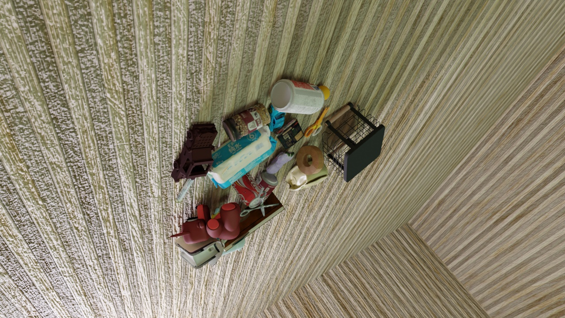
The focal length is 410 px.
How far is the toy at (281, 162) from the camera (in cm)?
126.6
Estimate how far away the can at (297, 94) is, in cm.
100.9
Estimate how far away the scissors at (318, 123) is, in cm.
124.3
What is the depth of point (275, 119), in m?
1.05
